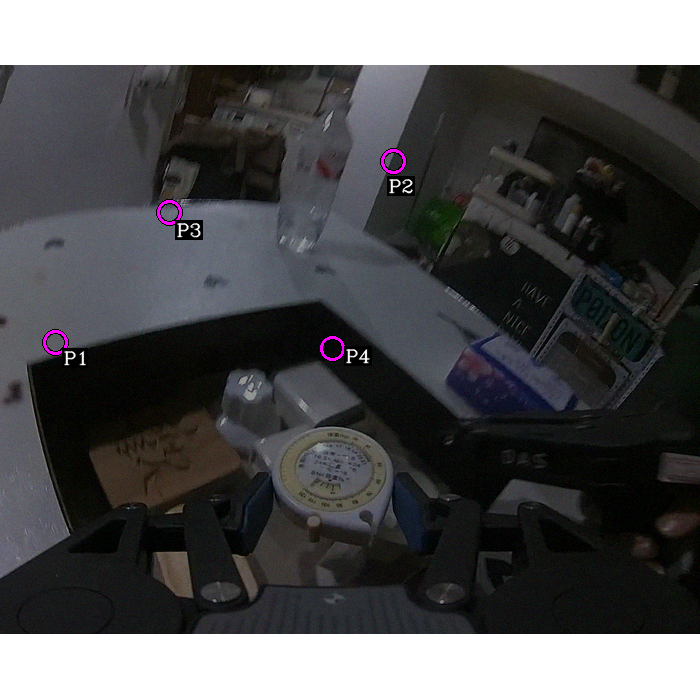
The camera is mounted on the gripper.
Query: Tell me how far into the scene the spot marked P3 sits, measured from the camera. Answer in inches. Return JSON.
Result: {"answer_in": 19.2}
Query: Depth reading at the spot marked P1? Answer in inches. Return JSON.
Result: {"answer_in": 8.9}
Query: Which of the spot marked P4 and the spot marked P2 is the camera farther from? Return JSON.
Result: {"answer": "spot marked P2"}
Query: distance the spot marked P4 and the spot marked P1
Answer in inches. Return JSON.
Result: {"answer_in": 8.4}
